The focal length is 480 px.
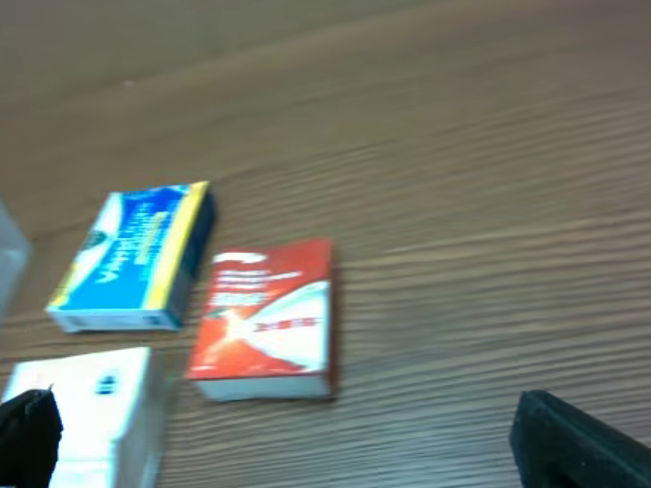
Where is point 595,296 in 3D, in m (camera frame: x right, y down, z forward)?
(0.139, 0.027, 0.259)

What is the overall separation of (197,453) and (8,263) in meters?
0.234

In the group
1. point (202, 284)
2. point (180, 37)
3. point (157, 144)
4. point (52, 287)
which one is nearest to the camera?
point (202, 284)

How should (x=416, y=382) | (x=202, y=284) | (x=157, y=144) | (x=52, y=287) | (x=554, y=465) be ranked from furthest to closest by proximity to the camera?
(x=157, y=144) > (x=52, y=287) > (x=202, y=284) > (x=416, y=382) > (x=554, y=465)

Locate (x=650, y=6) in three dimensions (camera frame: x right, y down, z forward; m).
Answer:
(0.288, -0.212, 0.451)

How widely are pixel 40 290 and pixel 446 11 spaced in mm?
491

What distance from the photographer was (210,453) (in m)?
0.234

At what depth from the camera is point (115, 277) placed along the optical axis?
0.292 meters

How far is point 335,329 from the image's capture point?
0.892 feet

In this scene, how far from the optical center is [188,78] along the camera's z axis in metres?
0.549

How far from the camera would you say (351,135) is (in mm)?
402

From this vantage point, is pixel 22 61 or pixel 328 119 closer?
pixel 328 119

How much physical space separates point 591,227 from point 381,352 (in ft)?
0.475

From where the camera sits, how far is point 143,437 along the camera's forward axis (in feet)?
0.736

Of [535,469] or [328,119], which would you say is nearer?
[535,469]

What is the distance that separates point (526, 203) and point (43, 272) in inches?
13.93

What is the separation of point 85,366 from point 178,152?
0.829ft

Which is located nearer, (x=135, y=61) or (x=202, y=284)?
(x=202, y=284)

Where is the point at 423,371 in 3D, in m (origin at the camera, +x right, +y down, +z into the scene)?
(0.049, 0.064, 0.246)

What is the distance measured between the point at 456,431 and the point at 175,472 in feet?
0.448

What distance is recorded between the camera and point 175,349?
28.2 cm

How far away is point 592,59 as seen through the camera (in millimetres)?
411

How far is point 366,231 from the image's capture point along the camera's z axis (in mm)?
322
